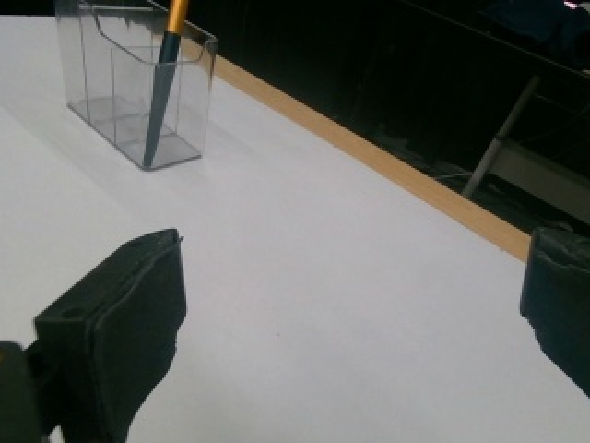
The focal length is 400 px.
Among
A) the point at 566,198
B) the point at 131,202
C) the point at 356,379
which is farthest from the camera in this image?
the point at 566,198

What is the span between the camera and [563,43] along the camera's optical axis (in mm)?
885

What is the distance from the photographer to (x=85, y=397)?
6.2 cm

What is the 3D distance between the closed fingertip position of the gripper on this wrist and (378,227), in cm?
23.8

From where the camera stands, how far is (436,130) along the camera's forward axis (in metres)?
2.042

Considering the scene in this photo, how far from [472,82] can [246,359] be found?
1990mm

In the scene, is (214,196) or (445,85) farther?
(445,85)

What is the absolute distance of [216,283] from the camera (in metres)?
0.251

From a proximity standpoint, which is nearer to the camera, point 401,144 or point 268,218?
point 268,218

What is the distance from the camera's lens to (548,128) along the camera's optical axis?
4.866 ft

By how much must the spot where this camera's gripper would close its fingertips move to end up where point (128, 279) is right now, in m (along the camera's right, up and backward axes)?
(-0.044, -0.002, 0.040)

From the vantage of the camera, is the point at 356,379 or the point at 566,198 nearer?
the point at 356,379

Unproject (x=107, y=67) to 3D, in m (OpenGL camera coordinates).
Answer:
(-0.138, 0.114, -0.302)

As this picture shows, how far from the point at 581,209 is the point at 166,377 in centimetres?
176.8

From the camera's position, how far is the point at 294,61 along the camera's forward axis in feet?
5.349

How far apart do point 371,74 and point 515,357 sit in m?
1.458

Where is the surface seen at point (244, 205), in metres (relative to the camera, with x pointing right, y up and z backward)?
(-0.040, 0.012, -0.320)

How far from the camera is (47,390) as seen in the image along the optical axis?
0.059 meters

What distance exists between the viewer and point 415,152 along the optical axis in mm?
2154

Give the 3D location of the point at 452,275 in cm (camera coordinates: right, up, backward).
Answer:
(12.8, -4.4, -31.7)

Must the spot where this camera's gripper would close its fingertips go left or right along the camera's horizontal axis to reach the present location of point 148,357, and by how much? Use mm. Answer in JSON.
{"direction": "left", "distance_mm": 42}

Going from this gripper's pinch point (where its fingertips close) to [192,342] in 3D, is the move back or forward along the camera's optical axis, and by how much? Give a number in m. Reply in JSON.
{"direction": "forward", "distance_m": 0.103}

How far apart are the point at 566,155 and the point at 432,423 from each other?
1.656 metres

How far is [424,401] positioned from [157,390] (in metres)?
0.144

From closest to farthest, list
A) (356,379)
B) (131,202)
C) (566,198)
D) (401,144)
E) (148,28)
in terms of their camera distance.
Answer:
(356,379)
(131,202)
(148,28)
(566,198)
(401,144)

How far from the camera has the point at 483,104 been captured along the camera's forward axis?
6.082ft

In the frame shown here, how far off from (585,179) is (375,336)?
1614mm
